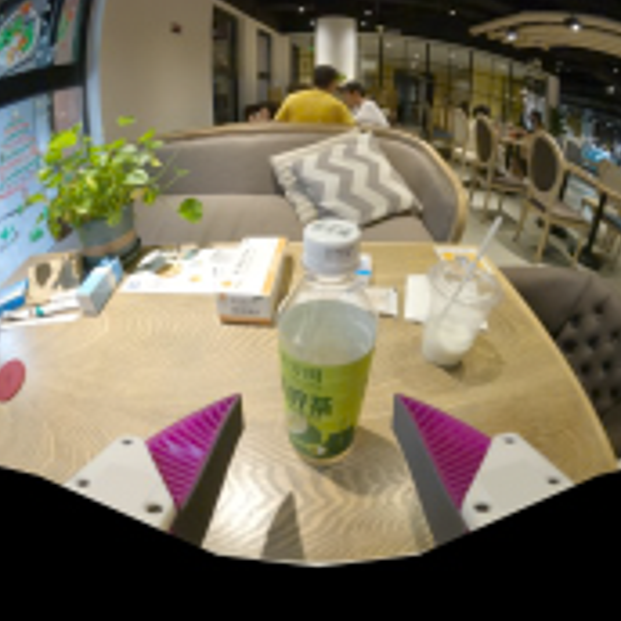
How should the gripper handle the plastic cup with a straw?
Grip it gently and keep it upright.
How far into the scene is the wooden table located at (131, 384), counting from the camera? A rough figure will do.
About 1 foot from the camera.
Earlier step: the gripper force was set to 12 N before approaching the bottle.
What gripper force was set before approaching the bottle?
12 N
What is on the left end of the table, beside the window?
A leafy plant in a pot.
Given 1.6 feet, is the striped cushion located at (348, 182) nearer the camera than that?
Nope.
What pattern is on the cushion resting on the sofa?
It has a grey and white zigzag pattern.
